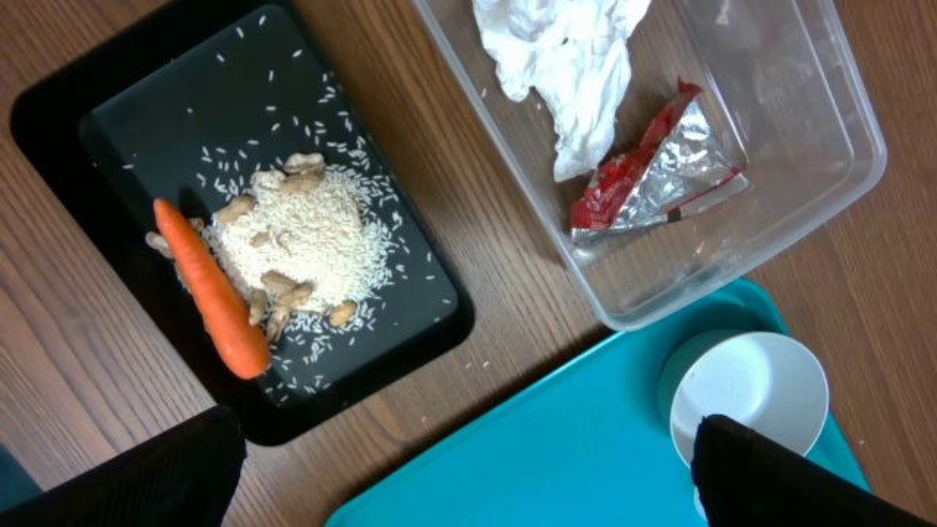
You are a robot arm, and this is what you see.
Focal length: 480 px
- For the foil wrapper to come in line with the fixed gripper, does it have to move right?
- nope
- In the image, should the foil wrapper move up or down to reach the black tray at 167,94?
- up
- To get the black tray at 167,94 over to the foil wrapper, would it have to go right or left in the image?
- right
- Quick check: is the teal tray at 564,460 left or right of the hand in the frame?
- right
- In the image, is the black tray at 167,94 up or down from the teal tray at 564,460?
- up
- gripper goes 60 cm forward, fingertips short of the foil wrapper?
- nope
